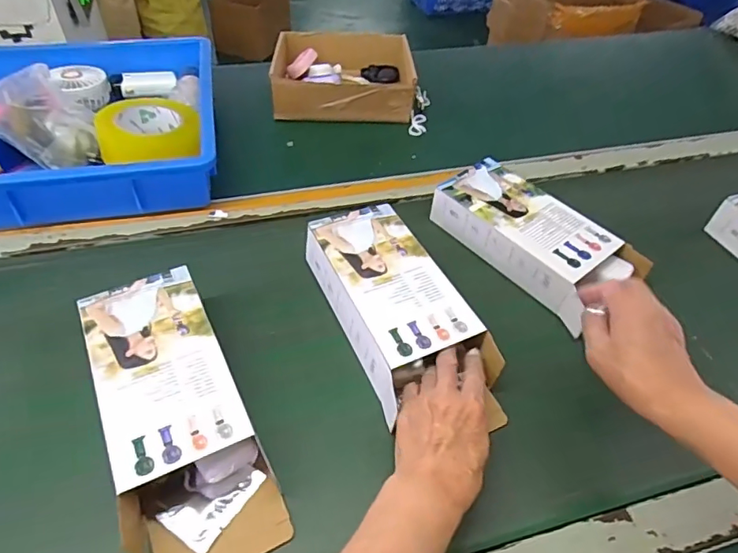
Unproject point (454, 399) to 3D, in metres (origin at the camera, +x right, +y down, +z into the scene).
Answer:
(0.067, 0.097, 0.399)

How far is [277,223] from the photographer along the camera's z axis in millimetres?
608

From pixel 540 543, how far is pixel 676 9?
2627 mm

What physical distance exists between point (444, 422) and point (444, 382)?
0.042 metres

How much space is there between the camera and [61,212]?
55.7 cm

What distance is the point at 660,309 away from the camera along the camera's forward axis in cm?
40.3

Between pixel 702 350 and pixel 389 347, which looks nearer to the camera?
pixel 389 347

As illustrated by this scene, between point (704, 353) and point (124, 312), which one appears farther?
point (704, 353)

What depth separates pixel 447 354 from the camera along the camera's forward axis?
0.441m

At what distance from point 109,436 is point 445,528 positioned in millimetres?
246

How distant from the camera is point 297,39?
2.744 feet

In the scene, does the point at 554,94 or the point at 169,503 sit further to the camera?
the point at 554,94

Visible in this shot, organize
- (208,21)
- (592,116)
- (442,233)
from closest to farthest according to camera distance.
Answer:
(442,233) → (592,116) → (208,21)

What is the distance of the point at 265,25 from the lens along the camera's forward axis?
235.0 cm

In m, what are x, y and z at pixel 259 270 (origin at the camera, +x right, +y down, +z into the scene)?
(-0.121, -0.007, 0.559)

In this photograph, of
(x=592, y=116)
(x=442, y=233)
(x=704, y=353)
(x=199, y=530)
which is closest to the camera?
(x=199, y=530)

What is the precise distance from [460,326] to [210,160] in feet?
1.106

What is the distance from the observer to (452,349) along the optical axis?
0.448 meters

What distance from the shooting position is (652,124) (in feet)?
2.726

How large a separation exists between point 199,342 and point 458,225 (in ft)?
1.033

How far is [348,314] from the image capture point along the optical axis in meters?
0.484

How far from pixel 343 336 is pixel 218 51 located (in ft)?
7.375

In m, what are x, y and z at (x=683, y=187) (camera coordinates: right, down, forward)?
(0.437, -0.125, 0.706)
